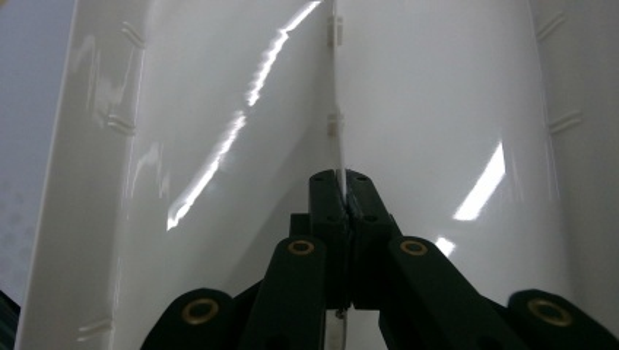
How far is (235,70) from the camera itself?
189 millimetres

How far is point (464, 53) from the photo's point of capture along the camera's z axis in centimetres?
18.4

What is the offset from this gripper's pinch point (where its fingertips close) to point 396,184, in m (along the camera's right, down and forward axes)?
(0.038, -0.002, 0.060)

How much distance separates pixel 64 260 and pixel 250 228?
0.09 meters

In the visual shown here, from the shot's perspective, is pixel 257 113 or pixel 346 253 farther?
pixel 257 113

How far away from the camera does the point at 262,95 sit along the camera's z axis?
7.33 inches

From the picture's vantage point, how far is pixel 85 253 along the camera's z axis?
0.15 metres

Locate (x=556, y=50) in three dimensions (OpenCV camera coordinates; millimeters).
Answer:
(135, -68, 171)

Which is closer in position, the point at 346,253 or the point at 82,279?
the point at 346,253

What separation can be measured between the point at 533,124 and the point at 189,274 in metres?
0.21

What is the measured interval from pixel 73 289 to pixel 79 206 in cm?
4.0

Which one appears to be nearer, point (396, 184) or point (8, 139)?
point (396, 184)

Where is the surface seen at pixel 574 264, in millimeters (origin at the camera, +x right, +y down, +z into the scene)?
(134, 45, 159)

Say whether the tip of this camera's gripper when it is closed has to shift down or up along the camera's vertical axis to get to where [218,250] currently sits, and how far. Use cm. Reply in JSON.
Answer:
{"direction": "down", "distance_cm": 3.3}

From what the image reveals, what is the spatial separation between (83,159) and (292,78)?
11.7cm

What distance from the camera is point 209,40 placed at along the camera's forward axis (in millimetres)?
193

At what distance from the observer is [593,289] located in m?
0.14

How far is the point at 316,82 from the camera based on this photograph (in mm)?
186

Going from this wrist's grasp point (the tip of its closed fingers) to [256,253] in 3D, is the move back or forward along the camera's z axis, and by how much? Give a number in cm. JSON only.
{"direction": "forward", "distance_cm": 5.8}

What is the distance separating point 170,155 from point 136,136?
2.4 cm

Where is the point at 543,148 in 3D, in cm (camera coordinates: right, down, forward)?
(12.8, -1.5, 17.3)

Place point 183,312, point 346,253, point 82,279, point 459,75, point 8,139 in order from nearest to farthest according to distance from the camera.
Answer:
point 183,312, point 346,253, point 82,279, point 459,75, point 8,139

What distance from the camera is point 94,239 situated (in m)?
0.16

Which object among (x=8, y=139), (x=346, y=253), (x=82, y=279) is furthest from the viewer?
(x=8, y=139)

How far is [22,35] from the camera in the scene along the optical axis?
29.3 cm

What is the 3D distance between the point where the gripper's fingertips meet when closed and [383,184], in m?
0.07

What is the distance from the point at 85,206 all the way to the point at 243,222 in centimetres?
7.8
